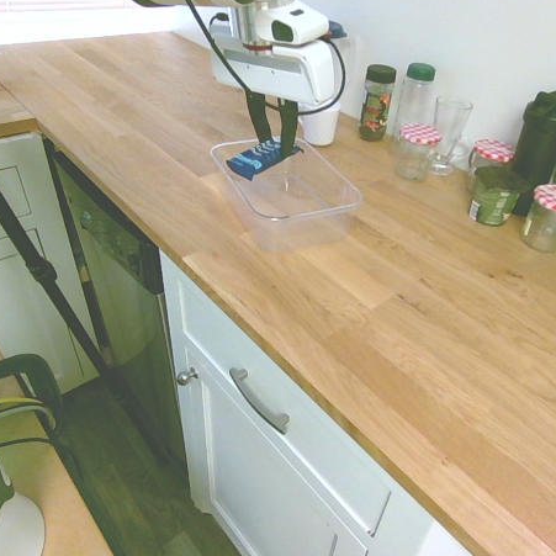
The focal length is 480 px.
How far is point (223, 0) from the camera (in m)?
0.515
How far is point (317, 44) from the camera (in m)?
0.607
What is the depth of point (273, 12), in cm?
58.8
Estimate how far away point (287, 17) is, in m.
0.587
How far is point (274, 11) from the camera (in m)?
0.590
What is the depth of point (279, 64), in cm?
63.8
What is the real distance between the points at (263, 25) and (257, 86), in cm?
9.9
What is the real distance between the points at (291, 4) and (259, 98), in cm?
14.0
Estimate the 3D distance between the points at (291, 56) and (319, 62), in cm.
3.8
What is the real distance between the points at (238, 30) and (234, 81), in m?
0.097
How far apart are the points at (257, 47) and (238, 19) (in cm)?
4.1
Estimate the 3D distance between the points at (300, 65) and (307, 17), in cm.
5.7
